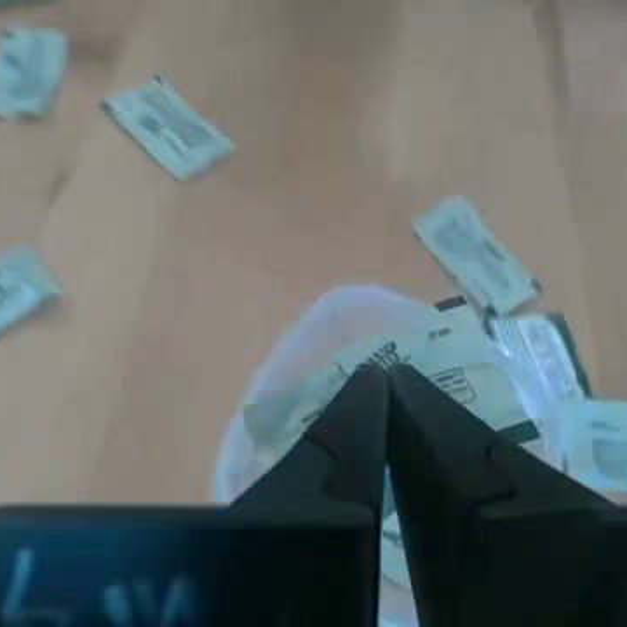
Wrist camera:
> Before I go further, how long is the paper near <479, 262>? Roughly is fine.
~6 cm
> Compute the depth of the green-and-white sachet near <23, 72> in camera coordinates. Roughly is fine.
~27 cm
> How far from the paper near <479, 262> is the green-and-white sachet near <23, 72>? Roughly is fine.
~24 cm
